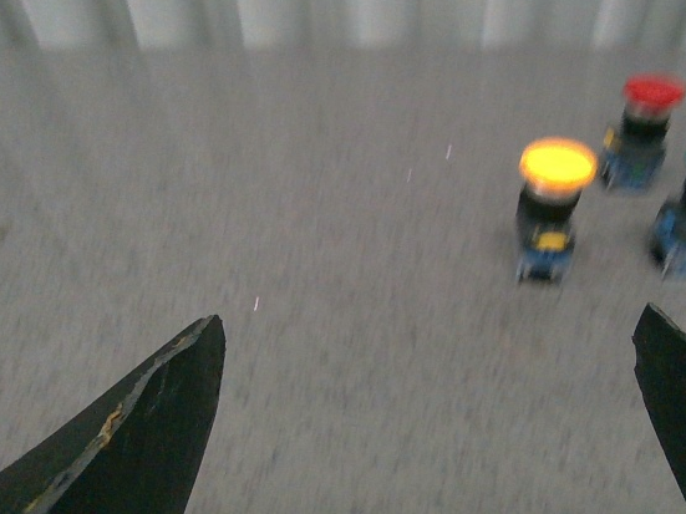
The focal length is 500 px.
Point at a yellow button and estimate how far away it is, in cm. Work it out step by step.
Location: (557, 164)
Endpoints: (521, 160), (595, 170)
Apparent span = sqrt((595 - 521)^2 + (170 - 160)^2) = 75 px
Real span: about 3.7 cm
Distance from the camera = focal length * real span / apparent span = 500 * 3.7 / 75 = 24.7 cm
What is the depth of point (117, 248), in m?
0.329
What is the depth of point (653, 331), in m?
0.094
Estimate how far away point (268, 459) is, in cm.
21.1
